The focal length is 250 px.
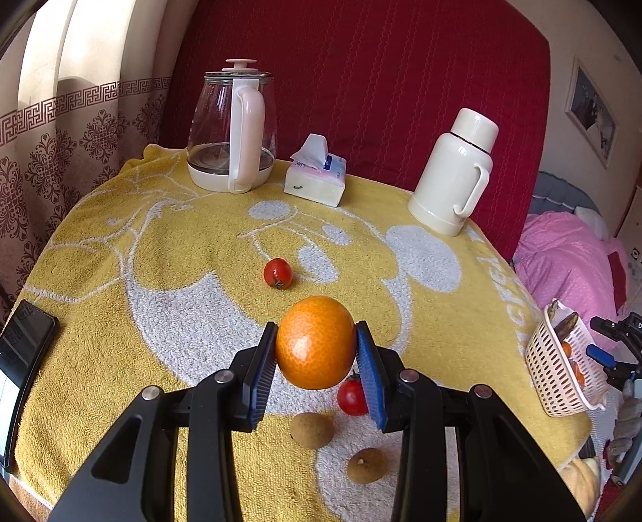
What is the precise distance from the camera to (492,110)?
786 millimetres

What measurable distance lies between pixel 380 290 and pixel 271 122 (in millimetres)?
316

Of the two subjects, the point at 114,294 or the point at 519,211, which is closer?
the point at 114,294

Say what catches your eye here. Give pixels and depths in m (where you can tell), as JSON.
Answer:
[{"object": "basket", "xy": [558, 373]}, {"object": "tissue pack", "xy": [316, 174], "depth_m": 0.375}, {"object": "pink bed", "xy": [573, 256]}, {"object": "glass kettle", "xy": [233, 129]}, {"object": "cream thermos", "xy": [456, 172], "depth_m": 0.380}, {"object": "cherry tomato", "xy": [278, 272], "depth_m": 0.233}]

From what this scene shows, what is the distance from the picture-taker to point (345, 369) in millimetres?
103

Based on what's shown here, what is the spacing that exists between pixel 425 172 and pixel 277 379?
0.441 meters

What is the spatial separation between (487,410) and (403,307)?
0.710 ft

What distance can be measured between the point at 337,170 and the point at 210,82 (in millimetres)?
250

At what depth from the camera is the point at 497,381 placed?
208mm

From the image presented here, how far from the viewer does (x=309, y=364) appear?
9.7 centimetres

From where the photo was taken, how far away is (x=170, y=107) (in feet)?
2.425

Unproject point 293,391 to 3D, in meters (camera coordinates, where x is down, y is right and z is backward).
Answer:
(0.097, -0.020, -0.169)

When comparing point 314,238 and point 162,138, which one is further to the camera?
point 162,138

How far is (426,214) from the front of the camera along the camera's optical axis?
0.449m

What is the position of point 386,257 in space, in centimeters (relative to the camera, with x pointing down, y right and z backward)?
(-0.4, 8.6, -32.4)

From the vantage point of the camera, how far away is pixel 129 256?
0.207 m

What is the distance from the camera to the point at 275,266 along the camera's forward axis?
0.235 m
